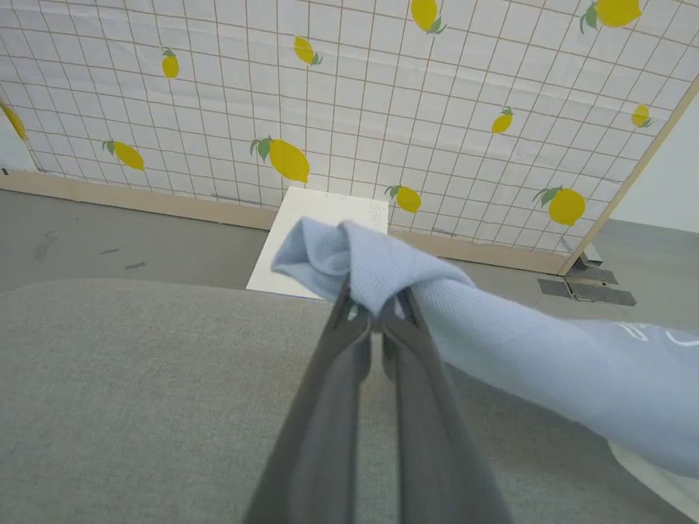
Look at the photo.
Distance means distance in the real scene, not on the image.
A straight line from pixel 512,486 to pixel 12,136 would be 41.4 inches long.
Comparing pixel 695,68 and pixel 78,133, the smaller distance from the camera belongs to pixel 695,68.
From the viewpoint of this photo, pixel 132,26 is 22.4 inches away.
Of pixel 226,236 and pixel 512,486, the camera is closer to pixel 512,486.
The range from the camera to pixel 12,136 is 29.2 inches.
The depth of pixel 40,185 is 33.0 inches.
In the real scene, pixel 40,185 and pixel 226,236 are separated by 18.1 inches, point to point.
